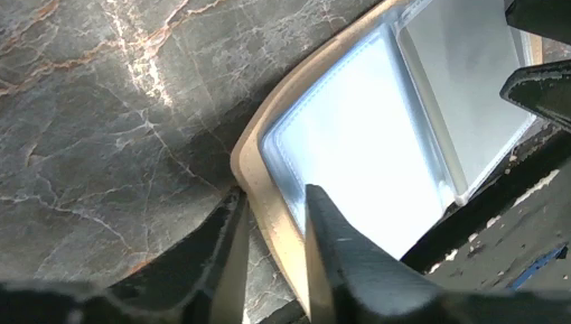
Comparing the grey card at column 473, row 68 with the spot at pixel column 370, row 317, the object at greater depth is the grey card at column 473, row 68.
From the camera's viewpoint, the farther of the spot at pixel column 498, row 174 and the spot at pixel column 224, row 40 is the spot at pixel column 498, row 174.
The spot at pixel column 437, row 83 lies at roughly 0.189 m from the camera.
